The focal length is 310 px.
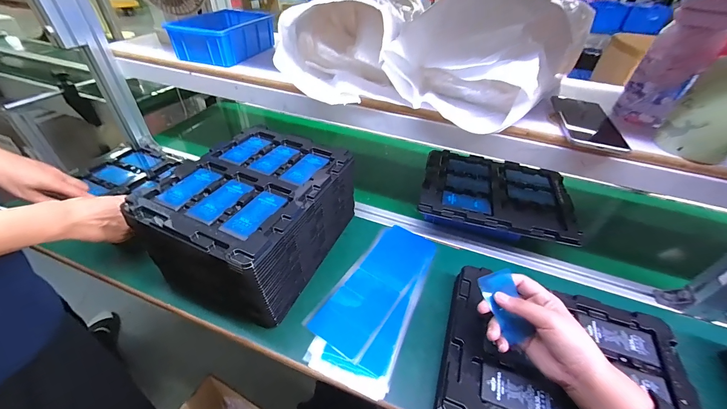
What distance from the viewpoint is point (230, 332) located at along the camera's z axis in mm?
440

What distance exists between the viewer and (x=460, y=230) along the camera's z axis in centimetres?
60.8

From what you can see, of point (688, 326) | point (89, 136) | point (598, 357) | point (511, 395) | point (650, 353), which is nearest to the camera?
point (598, 357)

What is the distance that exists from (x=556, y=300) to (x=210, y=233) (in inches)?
16.49

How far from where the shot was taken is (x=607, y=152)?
422 millimetres

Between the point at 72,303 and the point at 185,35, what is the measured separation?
1.118m

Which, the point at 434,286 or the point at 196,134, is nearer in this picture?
the point at 434,286

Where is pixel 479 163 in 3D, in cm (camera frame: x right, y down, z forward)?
(25.5, -9.0, 67.4)

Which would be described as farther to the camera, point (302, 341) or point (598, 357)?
point (302, 341)

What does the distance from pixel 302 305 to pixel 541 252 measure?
0.454 m

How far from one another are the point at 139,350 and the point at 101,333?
0.142 metres

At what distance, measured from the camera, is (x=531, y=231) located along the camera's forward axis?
0.524m

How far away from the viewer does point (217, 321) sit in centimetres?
45.3

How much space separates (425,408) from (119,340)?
4.181ft

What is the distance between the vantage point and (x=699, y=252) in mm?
691

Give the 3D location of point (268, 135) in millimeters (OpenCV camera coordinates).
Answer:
(-179, -129, 576)

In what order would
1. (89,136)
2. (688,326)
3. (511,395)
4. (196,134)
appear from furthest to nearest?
(89,136)
(196,134)
(688,326)
(511,395)

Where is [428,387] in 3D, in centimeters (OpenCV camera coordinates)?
(8.5, 24.0, 40.3)

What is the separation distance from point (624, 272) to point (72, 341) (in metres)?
0.979

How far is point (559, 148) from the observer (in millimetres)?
452

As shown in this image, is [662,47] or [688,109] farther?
[662,47]

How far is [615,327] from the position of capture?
419 mm

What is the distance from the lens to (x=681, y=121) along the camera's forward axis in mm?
409
